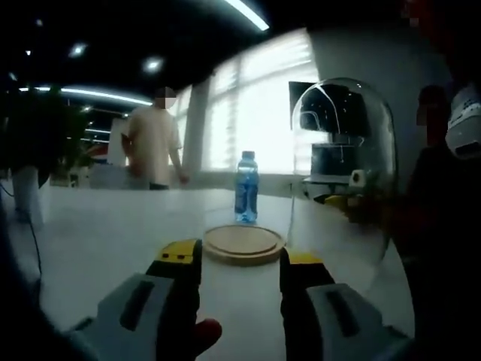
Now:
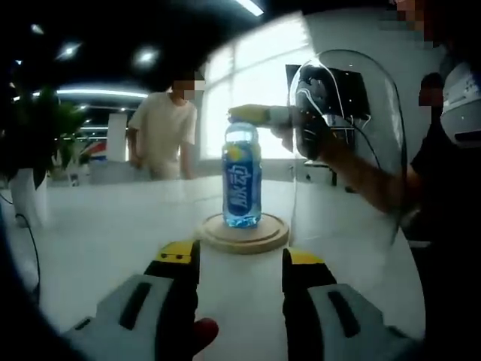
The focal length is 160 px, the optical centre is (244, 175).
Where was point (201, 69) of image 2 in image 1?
[205, 82]
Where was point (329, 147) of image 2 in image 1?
moved
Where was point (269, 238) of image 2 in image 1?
[267, 251]
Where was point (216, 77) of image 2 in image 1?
[220, 90]
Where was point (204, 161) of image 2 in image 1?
[204, 173]
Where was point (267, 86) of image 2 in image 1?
[270, 101]
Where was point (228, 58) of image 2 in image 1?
[232, 72]
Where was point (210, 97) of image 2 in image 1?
[214, 109]
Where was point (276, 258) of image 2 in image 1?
[274, 269]
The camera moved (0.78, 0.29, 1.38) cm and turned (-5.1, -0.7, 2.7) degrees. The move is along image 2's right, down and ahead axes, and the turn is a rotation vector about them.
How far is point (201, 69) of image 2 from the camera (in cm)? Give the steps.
In image 1: (205, 82)
Lens distortion: too large to triangulate
Depth by eye ≈ 255.9 cm
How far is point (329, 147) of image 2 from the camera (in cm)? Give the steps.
In image 1: it moved, so can't triangulate
Depth by eye ≈ 28.8 cm
